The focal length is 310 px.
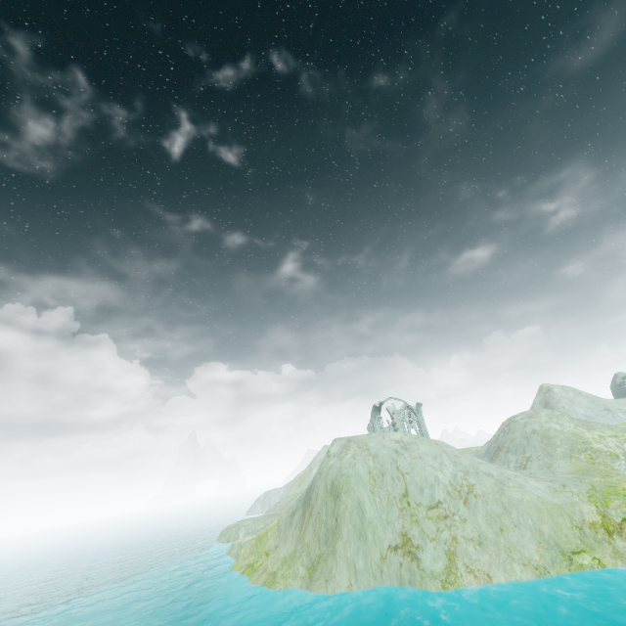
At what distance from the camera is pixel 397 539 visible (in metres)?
19.5

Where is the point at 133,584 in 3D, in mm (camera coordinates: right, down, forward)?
(-23224, 35121, 40500)

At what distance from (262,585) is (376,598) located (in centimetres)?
897

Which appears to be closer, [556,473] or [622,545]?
[622,545]

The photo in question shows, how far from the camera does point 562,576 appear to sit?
15.6m

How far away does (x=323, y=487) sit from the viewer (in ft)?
79.4

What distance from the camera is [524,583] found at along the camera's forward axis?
51.2 ft

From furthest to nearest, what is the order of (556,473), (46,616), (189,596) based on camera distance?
(46,616)
(189,596)
(556,473)

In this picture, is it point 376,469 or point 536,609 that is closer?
point 536,609

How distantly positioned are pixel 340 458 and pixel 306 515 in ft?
17.0

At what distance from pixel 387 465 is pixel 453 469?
4455 mm

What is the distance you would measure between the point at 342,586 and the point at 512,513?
1100 centimetres

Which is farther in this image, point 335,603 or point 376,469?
point 376,469

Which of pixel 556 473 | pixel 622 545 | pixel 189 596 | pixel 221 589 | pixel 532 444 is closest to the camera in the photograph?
pixel 622 545

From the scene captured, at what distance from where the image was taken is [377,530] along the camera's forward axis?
66.1ft

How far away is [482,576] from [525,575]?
2.04 metres

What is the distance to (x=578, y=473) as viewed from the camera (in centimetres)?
2098

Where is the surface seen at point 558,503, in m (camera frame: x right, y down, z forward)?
(14.37, 11.16, 18.36)

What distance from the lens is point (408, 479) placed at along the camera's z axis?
72.2 feet

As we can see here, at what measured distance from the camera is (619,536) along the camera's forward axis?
16391 millimetres

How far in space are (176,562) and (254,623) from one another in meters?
39.7

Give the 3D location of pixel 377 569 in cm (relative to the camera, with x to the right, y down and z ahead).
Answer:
(387, 1552, 1892)

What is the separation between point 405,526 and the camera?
19812 millimetres
